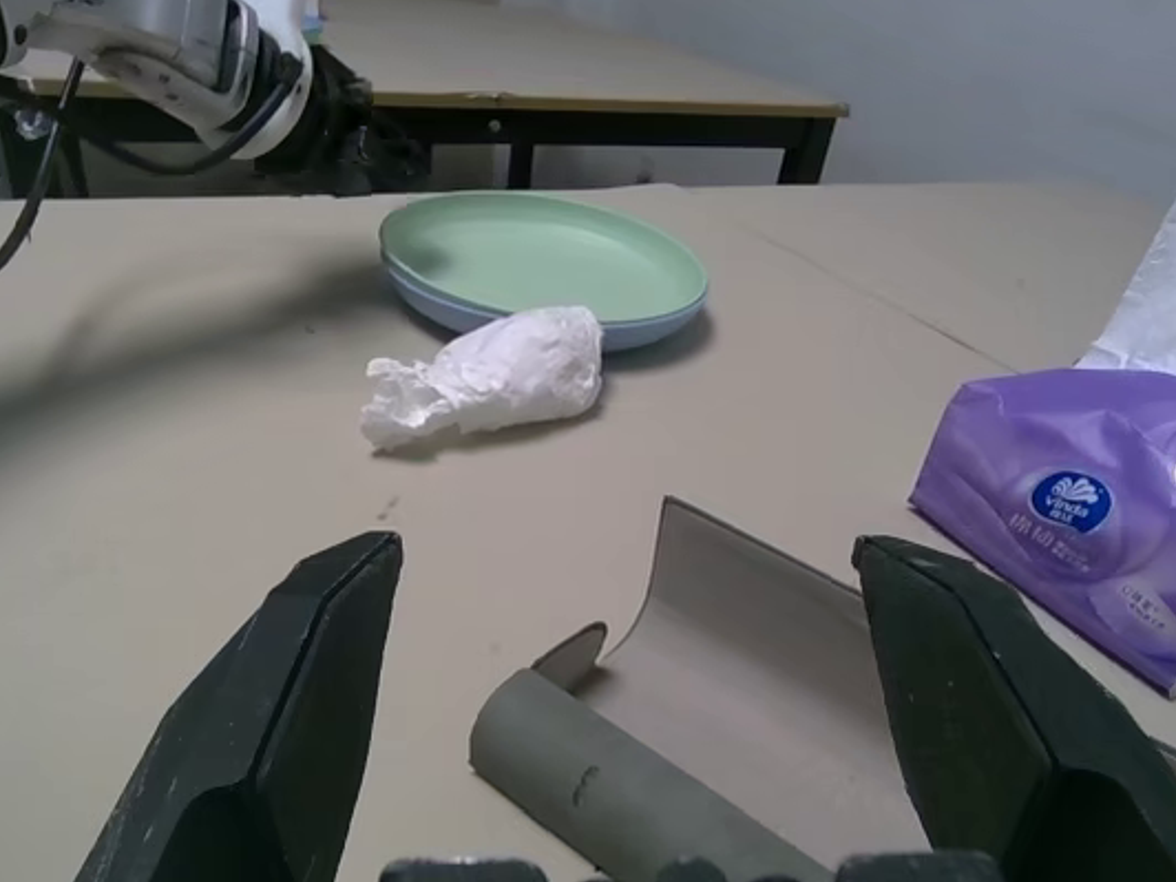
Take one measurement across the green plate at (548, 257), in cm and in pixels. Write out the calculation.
Physical size ≈ 18.6 cm
Endpoints: (381, 235), (705, 279)
Size in the image = √((705 - 381)² + (279 - 235)²) = 327 px
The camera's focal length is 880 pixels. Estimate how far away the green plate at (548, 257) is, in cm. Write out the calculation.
Depth = focal length × physical size / size in the image = 880 × 18.6 / 327 = 50.1 cm
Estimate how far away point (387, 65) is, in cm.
117.2
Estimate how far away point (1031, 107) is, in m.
1.44
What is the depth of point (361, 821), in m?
0.21
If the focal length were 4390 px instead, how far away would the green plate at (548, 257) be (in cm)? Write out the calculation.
Depth = focal length × physical size / size in the image = 4390 × 18.6 / 327 = 249.7 cm
